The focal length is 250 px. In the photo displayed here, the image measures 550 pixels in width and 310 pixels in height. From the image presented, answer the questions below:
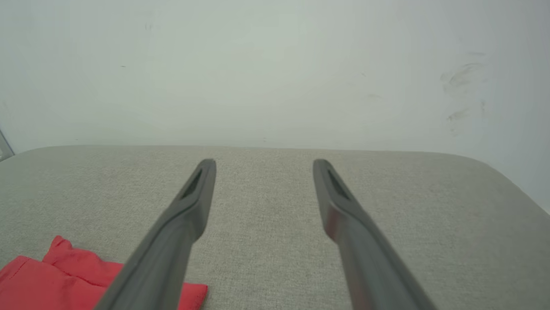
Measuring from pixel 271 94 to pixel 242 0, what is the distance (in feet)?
0.731

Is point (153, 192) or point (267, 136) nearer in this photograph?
point (153, 192)

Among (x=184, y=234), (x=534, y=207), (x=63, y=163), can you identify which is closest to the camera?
(x=184, y=234)

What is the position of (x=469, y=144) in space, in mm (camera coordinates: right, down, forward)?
(499, -28, 641)

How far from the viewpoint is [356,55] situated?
0.572m

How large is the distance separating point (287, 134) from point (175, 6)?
0.421 m

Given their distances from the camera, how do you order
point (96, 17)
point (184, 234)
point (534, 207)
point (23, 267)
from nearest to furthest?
1. point (184, 234)
2. point (23, 267)
3. point (534, 207)
4. point (96, 17)

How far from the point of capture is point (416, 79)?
582 mm

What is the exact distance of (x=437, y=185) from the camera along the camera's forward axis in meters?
0.397

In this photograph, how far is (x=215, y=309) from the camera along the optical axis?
9.29 inches

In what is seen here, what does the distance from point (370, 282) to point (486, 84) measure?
715 mm

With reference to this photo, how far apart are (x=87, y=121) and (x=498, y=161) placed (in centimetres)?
121.0

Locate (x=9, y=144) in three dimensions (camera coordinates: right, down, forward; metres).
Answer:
(-1.046, -0.040, 0.868)

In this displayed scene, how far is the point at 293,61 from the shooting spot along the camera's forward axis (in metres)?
0.592

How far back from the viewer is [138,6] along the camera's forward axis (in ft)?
1.865

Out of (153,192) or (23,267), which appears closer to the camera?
(23,267)

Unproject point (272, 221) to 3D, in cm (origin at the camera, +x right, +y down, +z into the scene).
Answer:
(-0.3, 8.9, 33.0)

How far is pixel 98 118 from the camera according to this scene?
74.1 centimetres

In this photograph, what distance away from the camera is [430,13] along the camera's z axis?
0.517 meters

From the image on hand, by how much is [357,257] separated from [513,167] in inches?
33.37

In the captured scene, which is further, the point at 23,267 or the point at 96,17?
the point at 96,17

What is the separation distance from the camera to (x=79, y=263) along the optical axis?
25.6 centimetres

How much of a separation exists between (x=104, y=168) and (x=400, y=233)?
526mm
